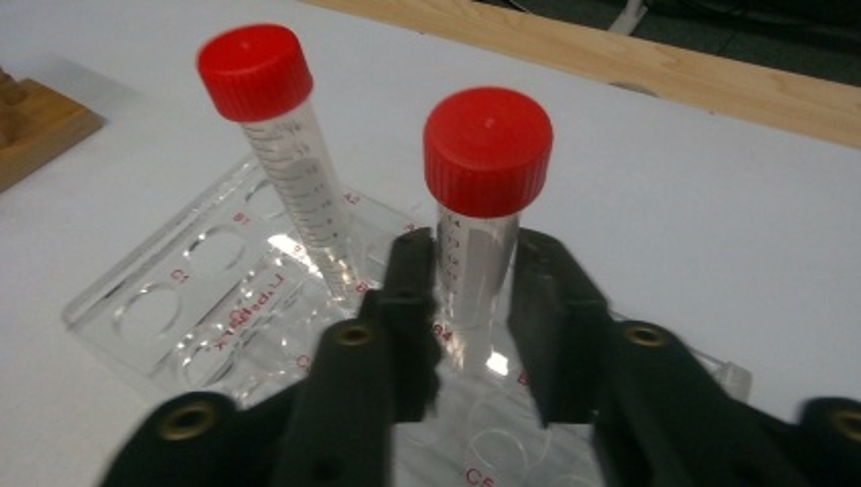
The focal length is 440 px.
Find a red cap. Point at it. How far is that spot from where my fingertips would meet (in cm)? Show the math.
Where the fingertips would meet: pixel (464, 268), depth ≈ 11.2 cm
Red cap: pixel (252, 65), depth ≈ 8.3 cm
Forward = object depth − fingertip depth = 8.3 − 11.2 = -2.9 cm
Right of the fingertips ≈ -4.2 cm
Down from the fingertips ≈ -4.0 cm
Straight-line distance = √(forward² + right² + down²) = √((-2.9)² + (-4.2)² + (-4.0)²) = 6.5 cm
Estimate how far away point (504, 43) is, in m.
0.348
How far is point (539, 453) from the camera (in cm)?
15.6
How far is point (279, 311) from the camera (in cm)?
19.6
